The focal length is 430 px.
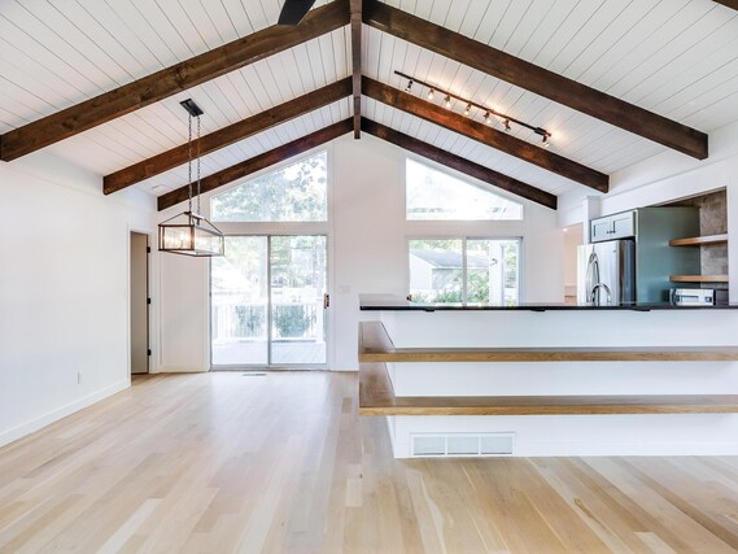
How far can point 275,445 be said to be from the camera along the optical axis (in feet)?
11.2

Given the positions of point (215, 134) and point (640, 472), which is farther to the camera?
point (215, 134)

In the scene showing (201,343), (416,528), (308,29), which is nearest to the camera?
(416,528)

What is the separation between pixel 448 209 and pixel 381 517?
15.6ft

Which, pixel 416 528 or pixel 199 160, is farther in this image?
pixel 199 160

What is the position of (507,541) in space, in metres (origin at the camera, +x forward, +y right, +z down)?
(2.15, 0.69, 1.32)

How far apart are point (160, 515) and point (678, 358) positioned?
3437 mm

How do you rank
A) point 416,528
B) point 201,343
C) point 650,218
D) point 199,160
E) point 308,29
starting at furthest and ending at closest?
1. point 201,343
2. point 199,160
3. point 650,218
4. point 308,29
5. point 416,528

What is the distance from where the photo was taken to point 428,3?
3.19 metres

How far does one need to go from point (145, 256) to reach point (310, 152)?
2831mm

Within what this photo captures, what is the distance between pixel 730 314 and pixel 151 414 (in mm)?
5070

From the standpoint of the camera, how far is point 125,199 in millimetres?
5293

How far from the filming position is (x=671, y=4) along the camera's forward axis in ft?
8.24

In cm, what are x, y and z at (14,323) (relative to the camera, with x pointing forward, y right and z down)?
(356, -298, 39)

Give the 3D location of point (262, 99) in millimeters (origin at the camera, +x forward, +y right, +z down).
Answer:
(4458, -1113, -1855)

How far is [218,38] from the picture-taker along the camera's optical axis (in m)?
3.28

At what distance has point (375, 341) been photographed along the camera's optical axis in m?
3.44

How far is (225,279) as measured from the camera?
6.33m

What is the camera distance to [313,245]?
6.34 m

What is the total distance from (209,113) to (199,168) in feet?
3.93

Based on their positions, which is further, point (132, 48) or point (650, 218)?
point (650, 218)

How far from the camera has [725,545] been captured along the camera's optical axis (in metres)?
2.12

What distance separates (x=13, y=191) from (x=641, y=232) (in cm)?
576
